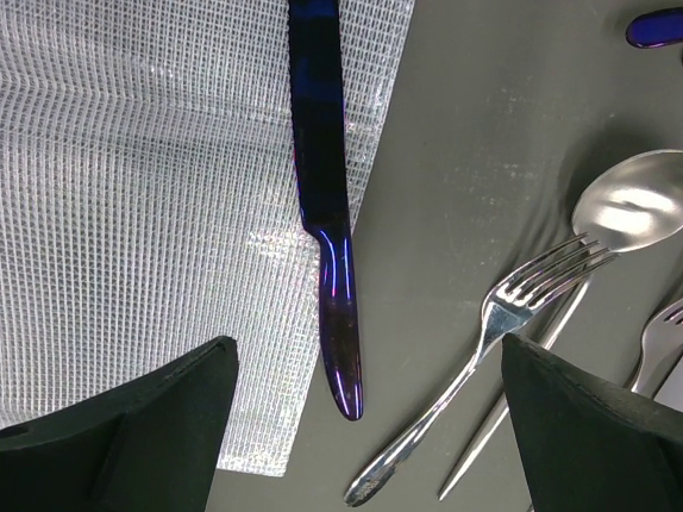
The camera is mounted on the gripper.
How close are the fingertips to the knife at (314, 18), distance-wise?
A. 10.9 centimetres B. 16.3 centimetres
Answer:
A
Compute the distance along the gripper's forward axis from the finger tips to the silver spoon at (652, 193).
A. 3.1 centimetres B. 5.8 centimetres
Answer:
B
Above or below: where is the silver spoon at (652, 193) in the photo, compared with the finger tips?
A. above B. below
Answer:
A
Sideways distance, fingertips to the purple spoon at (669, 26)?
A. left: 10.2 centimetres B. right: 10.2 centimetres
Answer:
B
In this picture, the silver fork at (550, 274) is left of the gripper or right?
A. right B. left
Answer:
A
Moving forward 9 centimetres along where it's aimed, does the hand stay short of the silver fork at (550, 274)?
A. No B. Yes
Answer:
A
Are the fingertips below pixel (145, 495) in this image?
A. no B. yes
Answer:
A
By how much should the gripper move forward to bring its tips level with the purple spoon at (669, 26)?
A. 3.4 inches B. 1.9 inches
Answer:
A
